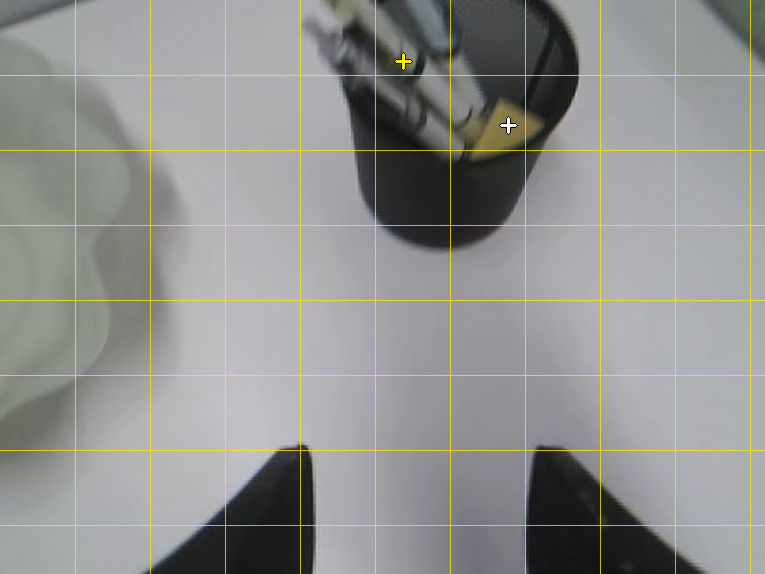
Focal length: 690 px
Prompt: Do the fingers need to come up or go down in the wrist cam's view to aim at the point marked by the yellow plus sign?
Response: up

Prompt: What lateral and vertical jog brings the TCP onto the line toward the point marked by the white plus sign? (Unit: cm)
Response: 3.5 cm to the right, 4.6 cm up

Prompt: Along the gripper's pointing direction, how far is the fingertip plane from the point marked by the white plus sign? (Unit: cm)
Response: about 16.2 cm

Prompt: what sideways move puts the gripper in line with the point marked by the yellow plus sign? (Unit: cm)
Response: 0.4 cm to the left

